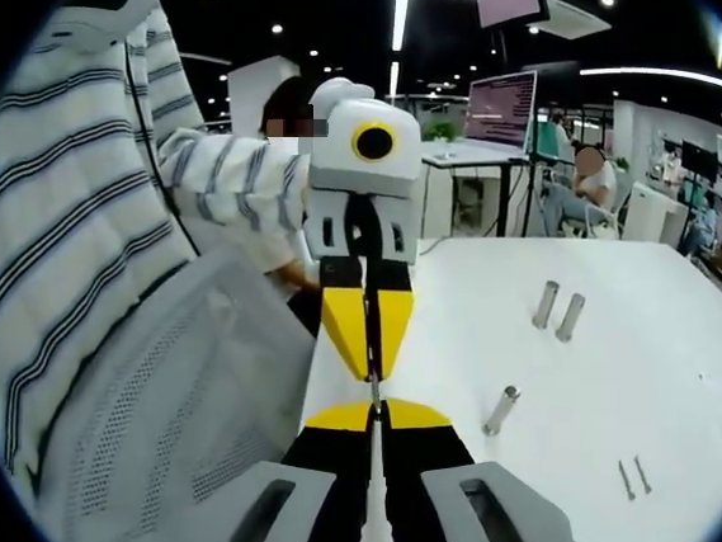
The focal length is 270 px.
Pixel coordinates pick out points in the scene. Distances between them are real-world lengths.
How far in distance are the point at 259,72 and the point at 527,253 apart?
440.8 cm

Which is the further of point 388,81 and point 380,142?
point 388,81

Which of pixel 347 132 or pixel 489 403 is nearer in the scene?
pixel 347 132

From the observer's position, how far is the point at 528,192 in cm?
164.6

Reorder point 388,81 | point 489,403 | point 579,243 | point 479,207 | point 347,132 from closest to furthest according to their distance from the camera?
1. point 347,132
2. point 489,403
3. point 579,243
4. point 479,207
5. point 388,81

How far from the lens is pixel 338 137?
153 millimetres

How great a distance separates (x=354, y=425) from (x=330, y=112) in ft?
0.597

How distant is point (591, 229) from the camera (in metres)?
1.471

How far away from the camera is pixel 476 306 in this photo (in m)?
0.355

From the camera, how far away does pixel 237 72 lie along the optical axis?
3.035 metres

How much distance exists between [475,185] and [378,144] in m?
2.443

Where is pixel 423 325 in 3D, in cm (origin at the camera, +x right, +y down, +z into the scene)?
(8.0, 7.0, 33.5)

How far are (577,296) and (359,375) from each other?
0.964 ft

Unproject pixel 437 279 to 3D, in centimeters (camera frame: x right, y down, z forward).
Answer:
(12.3, 1.4, 42.4)

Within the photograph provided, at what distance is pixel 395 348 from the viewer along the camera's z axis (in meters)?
0.125

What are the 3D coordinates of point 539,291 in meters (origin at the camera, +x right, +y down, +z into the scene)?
(0.289, 0.030, 0.366)

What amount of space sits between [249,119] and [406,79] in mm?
3073

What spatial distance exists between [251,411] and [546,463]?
0.920ft

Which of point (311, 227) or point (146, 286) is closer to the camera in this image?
point (311, 227)

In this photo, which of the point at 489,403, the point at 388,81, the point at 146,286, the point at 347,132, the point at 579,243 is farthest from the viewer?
the point at 388,81

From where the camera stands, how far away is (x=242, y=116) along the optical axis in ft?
11.186

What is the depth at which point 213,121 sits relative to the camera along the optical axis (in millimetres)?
4661

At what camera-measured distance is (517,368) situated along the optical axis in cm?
25.1
